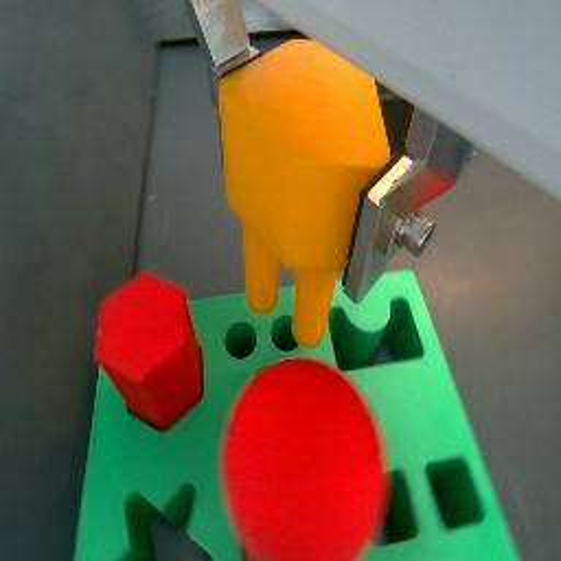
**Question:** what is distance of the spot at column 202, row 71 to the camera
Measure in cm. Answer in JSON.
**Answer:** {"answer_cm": 48.1}

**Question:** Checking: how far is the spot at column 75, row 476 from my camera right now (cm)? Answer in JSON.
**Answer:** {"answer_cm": 21.7}

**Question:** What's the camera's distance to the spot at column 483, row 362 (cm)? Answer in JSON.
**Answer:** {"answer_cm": 28.5}

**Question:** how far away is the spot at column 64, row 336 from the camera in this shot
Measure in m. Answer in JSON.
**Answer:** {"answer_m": 0.243}

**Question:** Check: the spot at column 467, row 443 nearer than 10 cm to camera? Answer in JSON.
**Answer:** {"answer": false}

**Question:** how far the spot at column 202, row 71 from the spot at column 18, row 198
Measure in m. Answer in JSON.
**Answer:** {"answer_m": 0.303}

